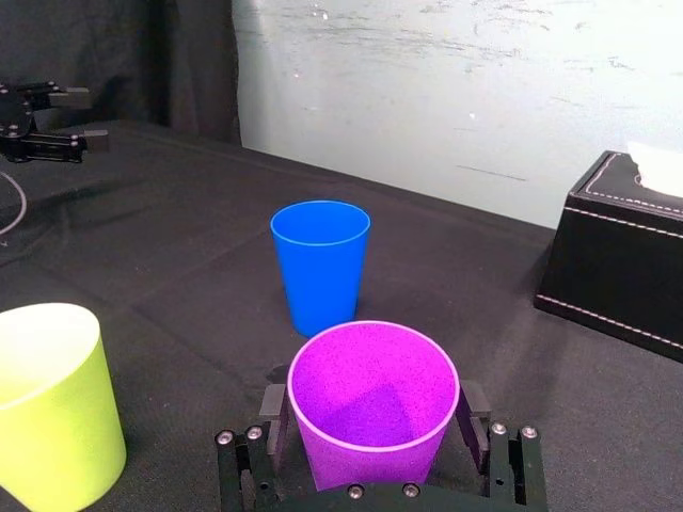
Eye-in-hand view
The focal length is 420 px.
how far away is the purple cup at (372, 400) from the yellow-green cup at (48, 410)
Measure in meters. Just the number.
0.132
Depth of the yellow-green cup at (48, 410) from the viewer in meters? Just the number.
0.152
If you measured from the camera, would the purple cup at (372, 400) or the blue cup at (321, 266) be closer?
purple cup
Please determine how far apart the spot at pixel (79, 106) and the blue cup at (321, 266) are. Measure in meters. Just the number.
0.337
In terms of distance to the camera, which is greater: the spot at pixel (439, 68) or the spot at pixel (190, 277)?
spot at pixel (439, 68)
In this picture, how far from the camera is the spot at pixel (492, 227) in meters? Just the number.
0.438
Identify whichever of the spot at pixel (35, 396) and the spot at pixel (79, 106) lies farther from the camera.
spot at pixel (79, 106)
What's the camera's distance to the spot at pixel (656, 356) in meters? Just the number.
0.279
